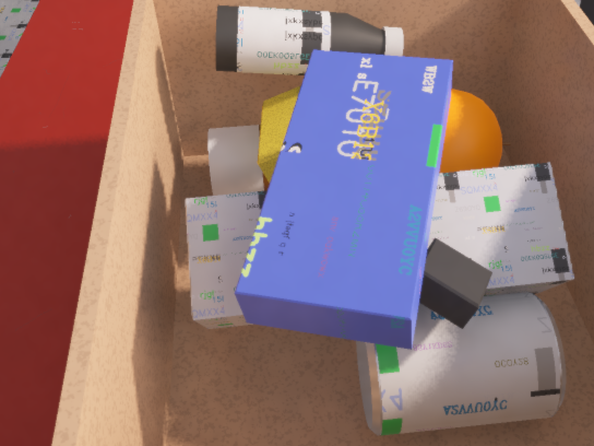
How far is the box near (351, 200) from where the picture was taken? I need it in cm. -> 35.7
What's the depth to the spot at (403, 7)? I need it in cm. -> 54.0
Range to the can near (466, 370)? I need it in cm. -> 39.0
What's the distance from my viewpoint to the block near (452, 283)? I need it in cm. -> 36.7
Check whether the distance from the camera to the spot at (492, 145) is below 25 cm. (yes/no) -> no
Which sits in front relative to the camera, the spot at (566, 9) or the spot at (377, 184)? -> spot at (377, 184)
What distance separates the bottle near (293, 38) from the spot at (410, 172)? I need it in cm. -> 17.4
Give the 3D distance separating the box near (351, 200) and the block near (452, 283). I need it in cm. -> 6.9
